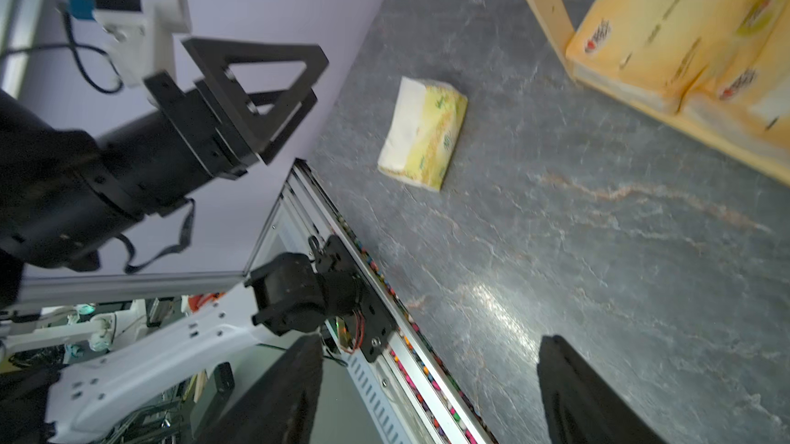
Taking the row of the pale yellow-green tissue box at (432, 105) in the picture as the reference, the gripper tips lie below it.
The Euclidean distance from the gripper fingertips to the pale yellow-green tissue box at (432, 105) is 34.1 cm.
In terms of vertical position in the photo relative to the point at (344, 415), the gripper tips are further up.
